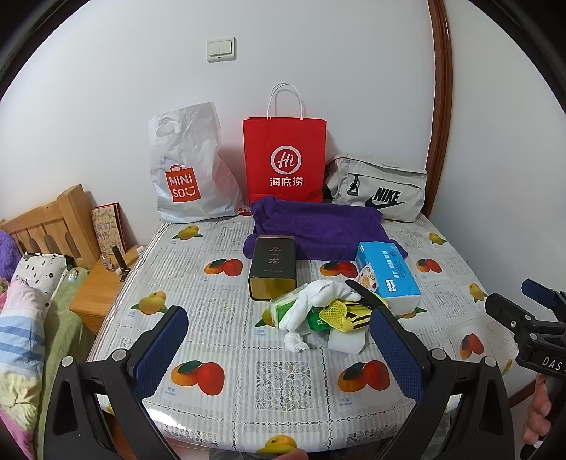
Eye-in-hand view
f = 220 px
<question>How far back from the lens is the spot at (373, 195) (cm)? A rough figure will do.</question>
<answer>60 centimetres</answer>
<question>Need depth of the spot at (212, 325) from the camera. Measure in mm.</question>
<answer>337 millimetres</answer>
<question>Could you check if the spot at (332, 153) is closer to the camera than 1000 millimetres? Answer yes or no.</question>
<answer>yes</answer>
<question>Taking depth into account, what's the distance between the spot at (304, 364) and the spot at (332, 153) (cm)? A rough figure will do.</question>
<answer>65 centimetres</answer>
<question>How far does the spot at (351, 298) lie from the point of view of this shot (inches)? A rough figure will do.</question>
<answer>12 inches</answer>
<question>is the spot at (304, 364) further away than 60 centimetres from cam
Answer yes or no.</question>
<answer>no</answer>
